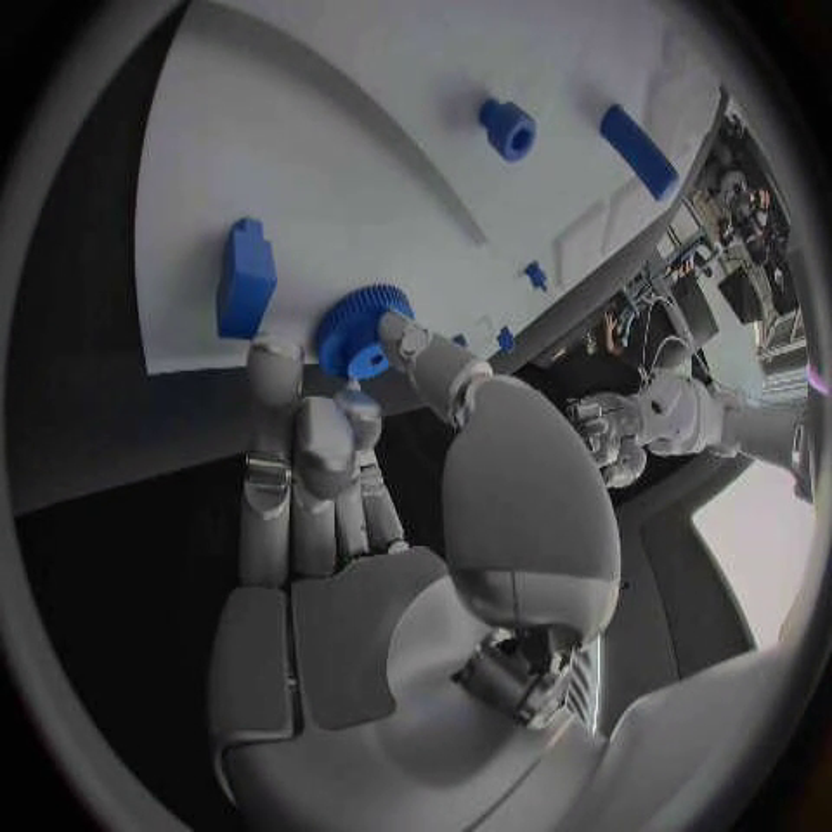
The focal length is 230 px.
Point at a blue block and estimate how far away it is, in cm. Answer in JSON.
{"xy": [248, 279], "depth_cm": 4.7}
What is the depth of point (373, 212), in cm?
7.6
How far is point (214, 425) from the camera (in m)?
0.139
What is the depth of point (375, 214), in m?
0.077
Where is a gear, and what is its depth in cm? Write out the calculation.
Pixel: (356, 331)
Endpoints: (337, 377), (384, 284)
Span in pixels = √((384 - 337)² + (377 - 284)²) = 104 px
True span ≈ 5.1 cm
Distance from the camera = focal length × true span / span in pixels = 230 × 5.1 / 104 = 11.3 cm
